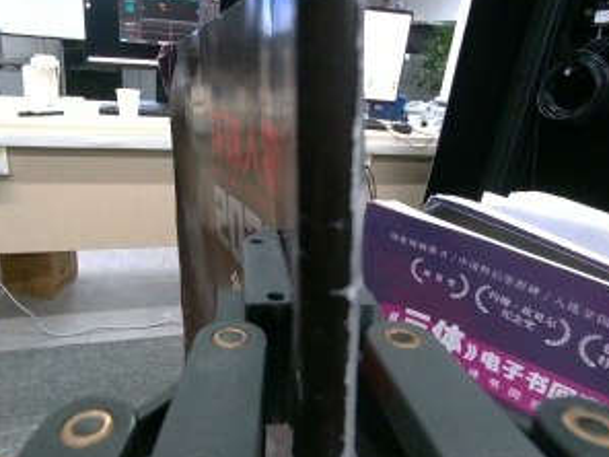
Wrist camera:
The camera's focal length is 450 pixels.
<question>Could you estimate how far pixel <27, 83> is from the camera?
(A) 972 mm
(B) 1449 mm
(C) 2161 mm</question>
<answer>(B) 1449 mm</answer>
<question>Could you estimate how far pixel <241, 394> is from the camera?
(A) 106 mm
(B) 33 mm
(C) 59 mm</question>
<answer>(C) 59 mm</answer>
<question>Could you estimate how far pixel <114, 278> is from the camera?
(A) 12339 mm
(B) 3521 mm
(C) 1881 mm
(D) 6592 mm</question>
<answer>(C) 1881 mm</answer>
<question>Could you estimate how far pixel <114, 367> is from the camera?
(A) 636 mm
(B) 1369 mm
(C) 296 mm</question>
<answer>(B) 1369 mm</answer>
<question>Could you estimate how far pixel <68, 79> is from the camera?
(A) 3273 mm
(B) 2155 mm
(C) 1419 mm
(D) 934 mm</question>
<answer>(A) 3273 mm</answer>
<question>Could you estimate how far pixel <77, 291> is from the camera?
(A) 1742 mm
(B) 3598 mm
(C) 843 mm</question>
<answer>(A) 1742 mm</answer>
